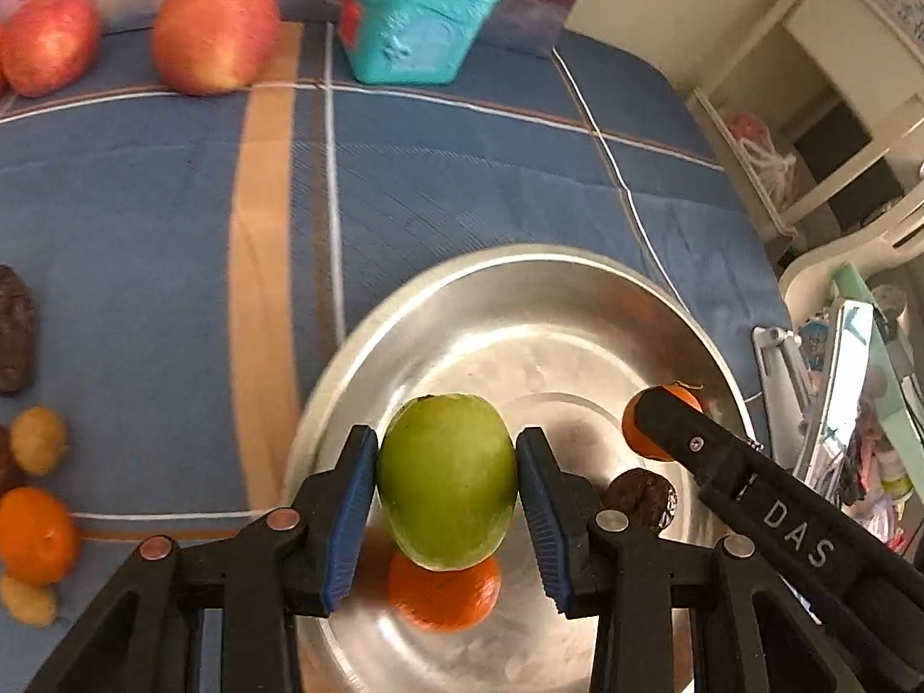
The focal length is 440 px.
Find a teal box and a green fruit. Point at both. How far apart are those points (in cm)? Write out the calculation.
Teal box: at (407, 21), depth ≈ 20.1 cm
Green fruit: at (447, 461), depth ≈ 9.9 cm
Difference across the image ≈ 20.0 cm
Depth difference = 20.1 − 9.9 = 10.2 cm
Straight-line distance = √(difference across the image² + depth difference²) = √(20.0² + 10.2²) = 22.5 cm
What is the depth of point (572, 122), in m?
0.29
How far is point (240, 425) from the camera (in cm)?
14.9
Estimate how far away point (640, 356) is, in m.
0.21
